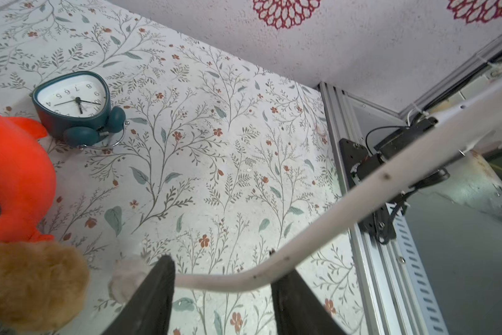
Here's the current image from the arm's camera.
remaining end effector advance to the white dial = 206 mm
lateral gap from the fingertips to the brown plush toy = left: 155 mm
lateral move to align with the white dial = left: 198 mm
